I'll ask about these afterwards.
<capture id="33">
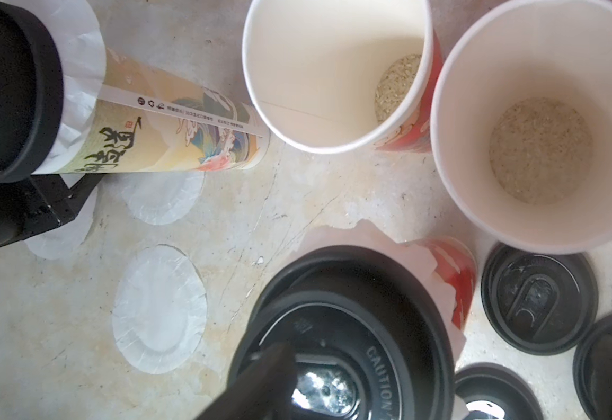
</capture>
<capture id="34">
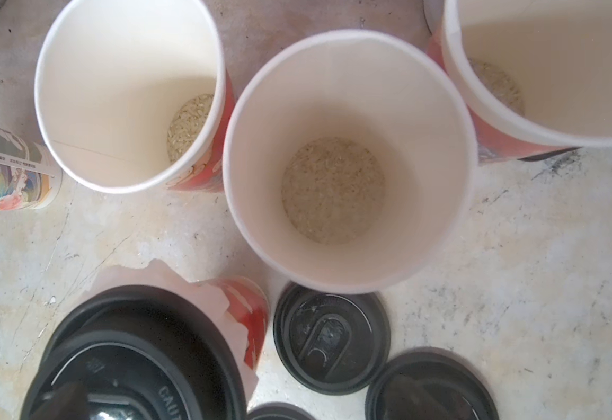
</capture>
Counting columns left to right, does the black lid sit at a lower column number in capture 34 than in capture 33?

yes

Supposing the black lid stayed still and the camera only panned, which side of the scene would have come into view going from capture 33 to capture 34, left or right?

right

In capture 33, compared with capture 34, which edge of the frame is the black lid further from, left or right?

left

